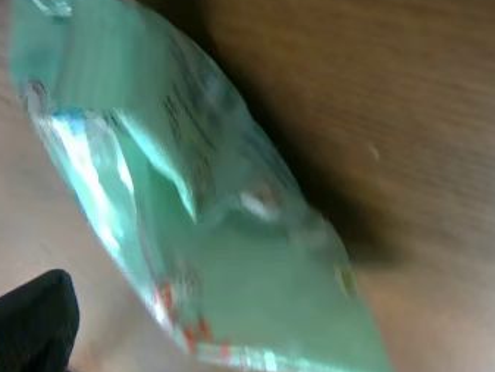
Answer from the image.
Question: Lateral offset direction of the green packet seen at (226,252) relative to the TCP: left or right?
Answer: Left!

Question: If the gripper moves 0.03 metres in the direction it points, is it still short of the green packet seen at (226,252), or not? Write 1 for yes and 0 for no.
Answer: 0

